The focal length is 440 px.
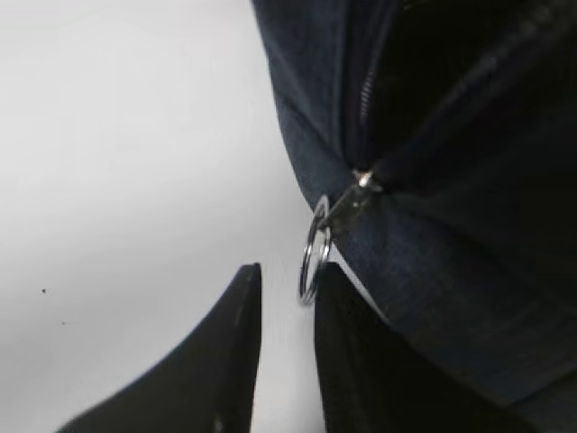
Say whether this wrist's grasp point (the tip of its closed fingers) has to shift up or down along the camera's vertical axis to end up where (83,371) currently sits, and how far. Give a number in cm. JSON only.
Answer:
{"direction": "down", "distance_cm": 4.1}

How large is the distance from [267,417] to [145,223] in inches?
3.87

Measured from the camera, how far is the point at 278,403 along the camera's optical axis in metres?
0.158

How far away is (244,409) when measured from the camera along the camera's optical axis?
0.086 meters

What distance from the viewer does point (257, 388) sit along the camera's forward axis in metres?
0.162

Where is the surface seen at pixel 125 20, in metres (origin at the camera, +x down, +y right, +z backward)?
(-0.111, -0.101, -0.274)

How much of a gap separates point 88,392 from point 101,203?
0.272 feet

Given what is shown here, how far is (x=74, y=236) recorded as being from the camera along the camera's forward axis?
202mm

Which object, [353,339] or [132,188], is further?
[132,188]

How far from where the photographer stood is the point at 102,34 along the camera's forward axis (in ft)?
0.886

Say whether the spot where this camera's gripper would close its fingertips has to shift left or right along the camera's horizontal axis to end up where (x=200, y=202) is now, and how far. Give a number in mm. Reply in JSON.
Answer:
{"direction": "left", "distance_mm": 40}

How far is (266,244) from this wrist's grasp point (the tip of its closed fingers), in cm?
7.0

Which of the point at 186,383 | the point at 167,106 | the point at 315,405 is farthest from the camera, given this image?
the point at 167,106

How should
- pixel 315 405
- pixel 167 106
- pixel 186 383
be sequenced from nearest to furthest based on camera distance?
pixel 186 383
pixel 315 405
pixel 167 106

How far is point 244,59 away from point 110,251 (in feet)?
0.410

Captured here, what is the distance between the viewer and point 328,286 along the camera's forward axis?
0.101m

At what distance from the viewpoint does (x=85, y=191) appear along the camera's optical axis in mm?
213

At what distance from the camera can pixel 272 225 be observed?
0.195m

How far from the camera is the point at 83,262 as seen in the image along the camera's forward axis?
7.70 inches

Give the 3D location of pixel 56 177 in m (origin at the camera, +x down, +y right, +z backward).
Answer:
(-0.011, -0.115, -0.219)

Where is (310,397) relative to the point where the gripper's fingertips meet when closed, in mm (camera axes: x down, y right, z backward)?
(44, 8, -36)

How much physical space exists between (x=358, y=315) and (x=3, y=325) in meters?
0.167

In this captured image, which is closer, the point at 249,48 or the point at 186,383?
the point at 186,383

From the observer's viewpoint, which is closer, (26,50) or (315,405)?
(315,405)

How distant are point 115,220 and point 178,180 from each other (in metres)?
0.033

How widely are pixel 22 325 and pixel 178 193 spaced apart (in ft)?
0.275

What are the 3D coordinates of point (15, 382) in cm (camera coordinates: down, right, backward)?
(7.1, -10.7, -17.4)
